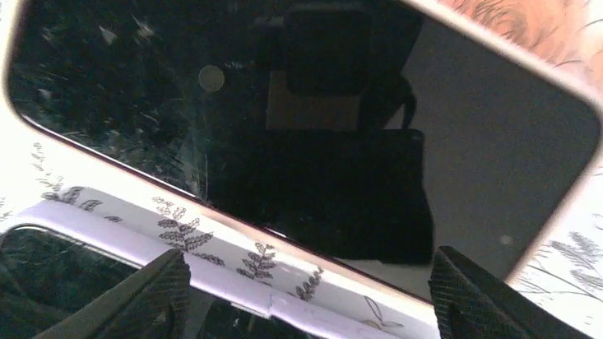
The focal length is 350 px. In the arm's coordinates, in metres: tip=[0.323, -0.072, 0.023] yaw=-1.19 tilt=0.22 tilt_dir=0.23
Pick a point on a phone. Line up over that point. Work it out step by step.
Phone: at (396, 161)
Spot straight below the gripper: (312, 240)
Error right in the picture ~ 0.024 m
Error up in the picture ~ 0.026 m
Picture right, in the arm's axes = (cos(yaw), sin(yaw)) = (cos(-1.19), sin(-1.19)) = (0.372, -0.928)
Picture up, in the arm's axes = (-sin(yaw), cos(yaw)) = (0.928, 0.372)
Move = error right * picture right + error up * picture up = 0.024 * (0.372, -0.928) + 0.026 * (0.928, 0.372) = (0.033, -0.013) m
New position = tip + move = (0.323, -0.072) + (0.033, -0.013) = (0.356, -0.085) m
Distance to move = sqrt(0.033**2 + (-0.013)**2) = 0.035 m
Lined up before the move (within 0.02 m)? 0.035 >= 0.02, so no
